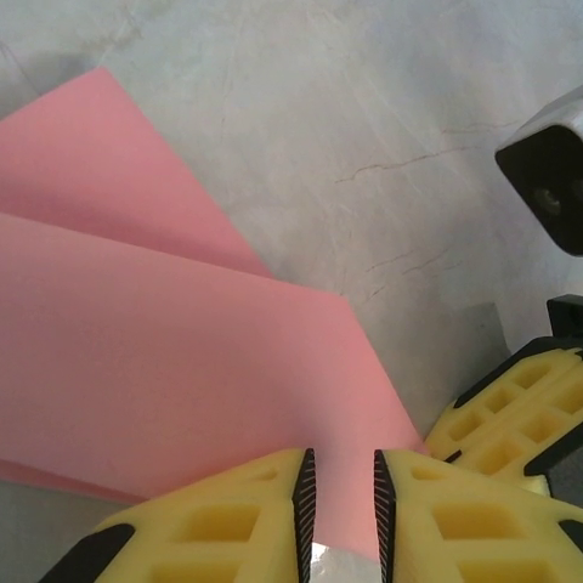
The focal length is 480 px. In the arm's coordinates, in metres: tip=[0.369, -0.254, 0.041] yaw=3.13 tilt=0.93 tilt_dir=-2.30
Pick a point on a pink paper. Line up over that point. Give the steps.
Pink paper: at (137, 371)
Where the gripper would land: (311, 466)
Gap right in the image ≈ -0.037 m
Gap up in the image ≈ 0.020 m
Image right, in the arm's axes = (cos(yaw), sin(yaw)) = (cos(3.13), sin(3.13)) = (-1.000, 0.012)
Image up, in the arm's axes = (-sin(yaw), cos(yaw)) = (-0.012, -1.000)
Move = gap right × image right + gap up × image up = -0.037 × (-1.000, 0.012) + 0.020 × (-0.012, -1.000) = (0.037, -0.020) m
Goal = tip + move = (0.369, -0.254) + (0.037, -0.020) = (0.406, -0.274) m
Distance to move = √(0.037² + (-0.020)²) = 0.042 m
Lined up before moving (within 0.02 m)? 0.042 ≥ 0.02, so no
